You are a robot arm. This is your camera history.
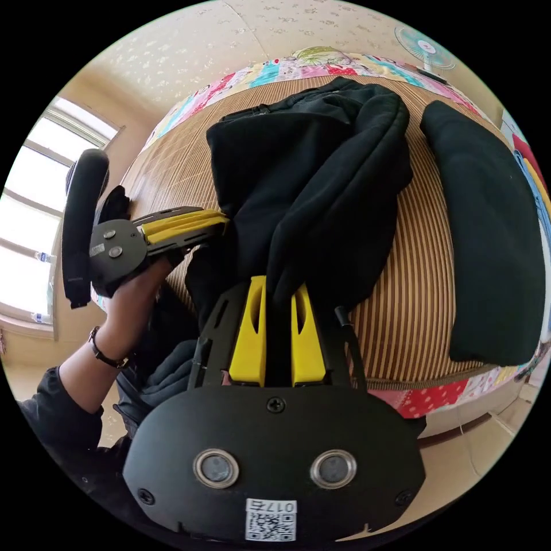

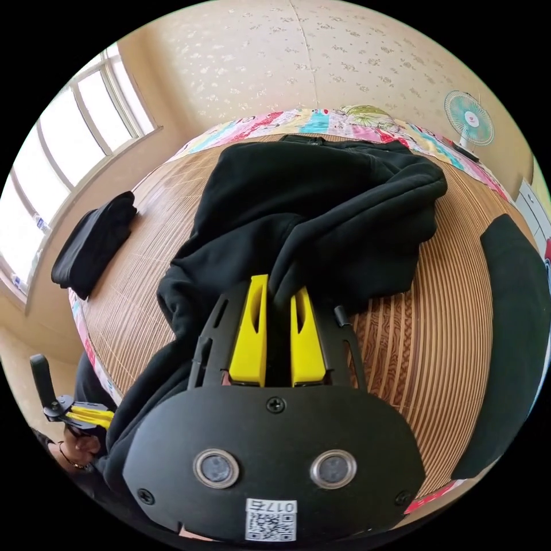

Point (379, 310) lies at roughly 6 in from the camera.
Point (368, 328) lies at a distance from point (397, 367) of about 2 in.
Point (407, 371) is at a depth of 4 in.
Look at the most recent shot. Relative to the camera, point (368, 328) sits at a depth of 6 in.
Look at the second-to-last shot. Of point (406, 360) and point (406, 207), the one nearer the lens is point (406, 360).
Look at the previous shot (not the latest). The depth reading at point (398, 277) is 6 in.
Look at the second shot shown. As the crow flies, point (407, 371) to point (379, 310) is 3 in.
